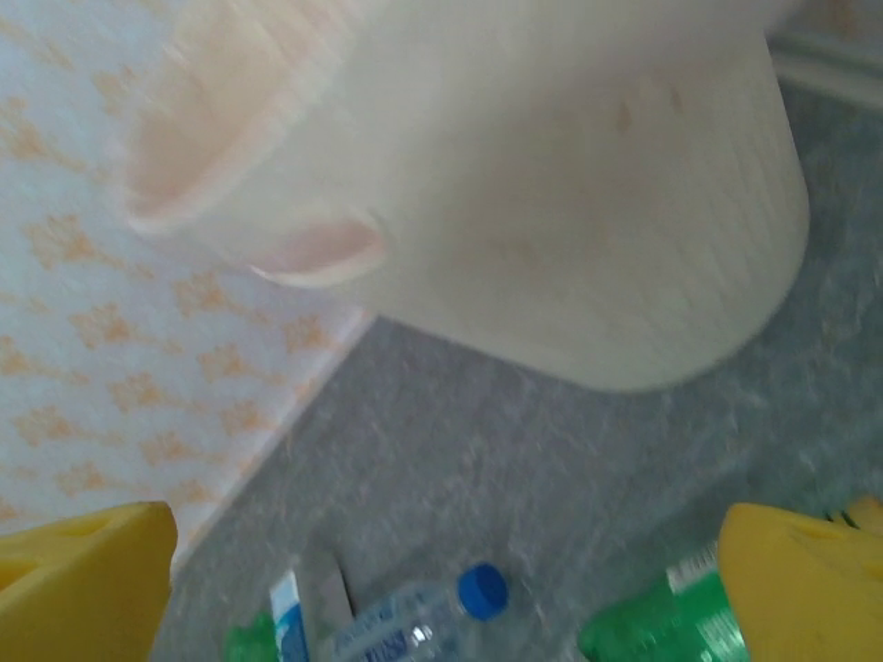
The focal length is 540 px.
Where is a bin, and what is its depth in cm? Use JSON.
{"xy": [552, 181], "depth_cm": 16.7}
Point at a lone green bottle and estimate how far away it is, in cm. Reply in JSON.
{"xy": [662, 628], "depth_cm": 25.1}
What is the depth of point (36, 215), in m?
0.443
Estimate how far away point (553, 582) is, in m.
0.357
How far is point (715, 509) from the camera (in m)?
0.306
